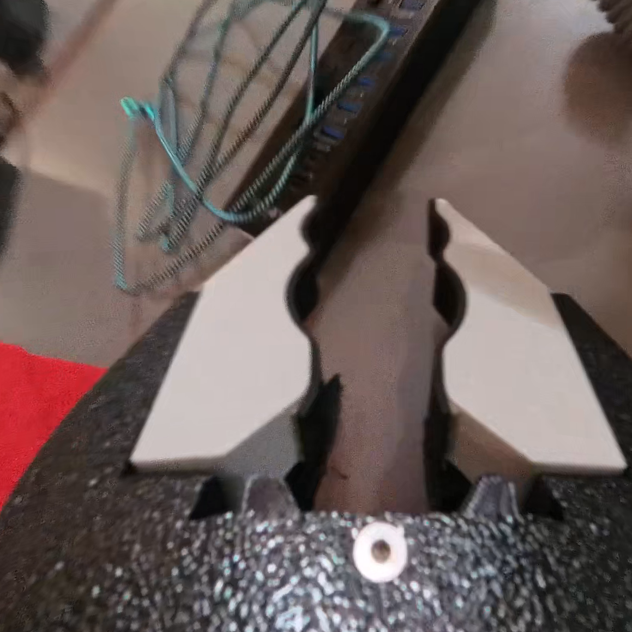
The difference in camera distance, pixel x=78, y=77 minus pixel x=426, y=504, is 19 centimetres.
From the lens, pixel x=13, y=67 is about 40 centimetres away.
Of pixel x=210, y=61 and pixel x=308, y=171, the shallower in depth is pixel x=308, y=171.
The distance from the camera to pixel x=193, y=594 is 5 centimetres.
